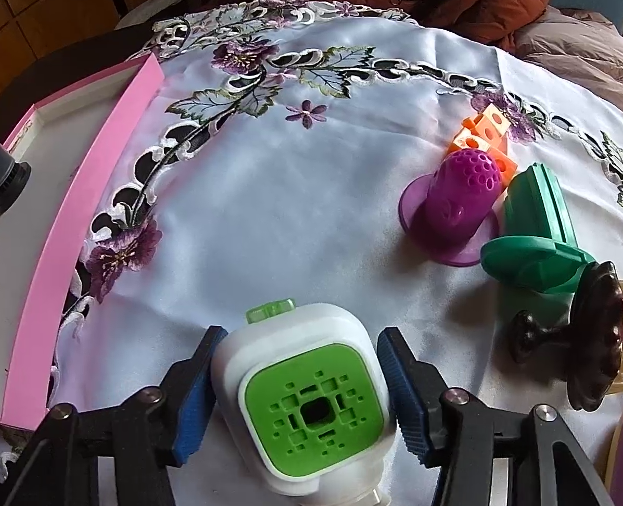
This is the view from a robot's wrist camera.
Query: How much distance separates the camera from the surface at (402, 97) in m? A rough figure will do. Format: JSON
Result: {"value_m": 0.20}
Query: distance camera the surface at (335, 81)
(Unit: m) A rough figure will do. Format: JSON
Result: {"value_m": 0.21}
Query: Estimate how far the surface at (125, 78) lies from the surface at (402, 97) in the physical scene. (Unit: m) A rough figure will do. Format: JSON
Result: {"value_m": 0.25}
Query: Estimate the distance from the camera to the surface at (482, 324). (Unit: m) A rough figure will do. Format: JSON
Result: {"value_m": 0.13}
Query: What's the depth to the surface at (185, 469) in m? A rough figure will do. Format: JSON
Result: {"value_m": 0.10}
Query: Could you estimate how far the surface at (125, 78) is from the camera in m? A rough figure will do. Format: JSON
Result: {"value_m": 0.23}
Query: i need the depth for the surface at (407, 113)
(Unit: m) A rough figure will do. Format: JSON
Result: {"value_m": 0.19}
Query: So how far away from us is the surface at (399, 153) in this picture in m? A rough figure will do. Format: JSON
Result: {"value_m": 0.18}
